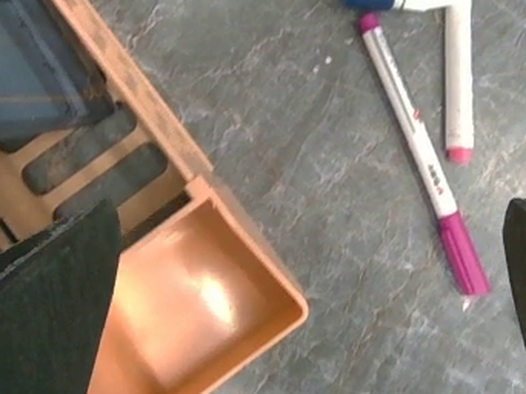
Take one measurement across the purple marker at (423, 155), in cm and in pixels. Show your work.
Physical size ≈ 13.9 cm
Endpoints: (369, 15), (477, 295)
Apparent size = √((477 − 369)² + (295 − 15)²) = 300 px
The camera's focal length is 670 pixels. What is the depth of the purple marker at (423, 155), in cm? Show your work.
Depth = focal length × physical size ÷ apparent size = 670 × 13.9 ÷ 300 = 31.0 cm
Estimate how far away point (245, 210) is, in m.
0.30
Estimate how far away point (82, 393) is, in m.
0.12
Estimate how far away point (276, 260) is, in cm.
26.6
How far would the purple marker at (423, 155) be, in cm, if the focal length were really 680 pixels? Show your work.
Depth = focal length × physical size ÷ apparent size = 680 × 13.9 ÷ 300 = 31.5 cm
